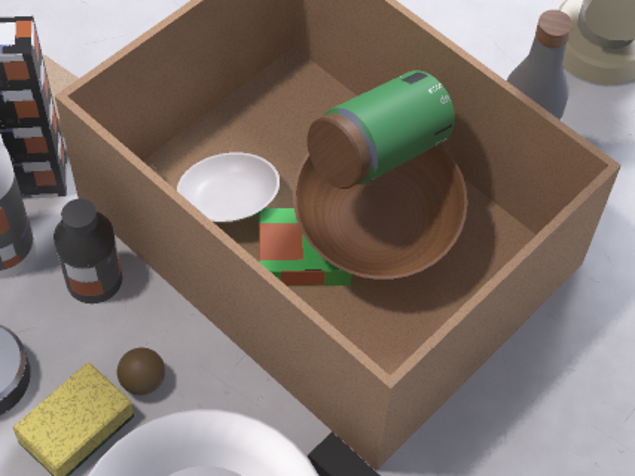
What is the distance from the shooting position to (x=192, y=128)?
1.327m

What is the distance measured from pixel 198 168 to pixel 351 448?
323 mm

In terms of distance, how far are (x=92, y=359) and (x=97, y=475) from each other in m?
0.122

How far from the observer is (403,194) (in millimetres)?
1243

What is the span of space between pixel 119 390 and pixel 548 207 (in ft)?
1.427

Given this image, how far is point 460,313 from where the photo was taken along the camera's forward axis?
1031 mm

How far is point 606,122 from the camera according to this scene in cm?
135.1

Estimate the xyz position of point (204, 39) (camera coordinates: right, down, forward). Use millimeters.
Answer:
(-109, -192, 1244)

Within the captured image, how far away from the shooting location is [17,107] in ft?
3.795

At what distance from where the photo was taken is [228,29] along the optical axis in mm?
1265

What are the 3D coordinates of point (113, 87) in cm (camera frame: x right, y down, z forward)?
(-18.6, -13.8, 118.0)

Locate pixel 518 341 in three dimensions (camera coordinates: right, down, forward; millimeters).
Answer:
(190, 98, 1210)

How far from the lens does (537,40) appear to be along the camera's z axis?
1.130 m

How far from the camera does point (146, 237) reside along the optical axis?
3.919 feet

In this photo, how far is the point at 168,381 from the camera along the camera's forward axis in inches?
46.44

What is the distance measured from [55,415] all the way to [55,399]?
15 millimetres
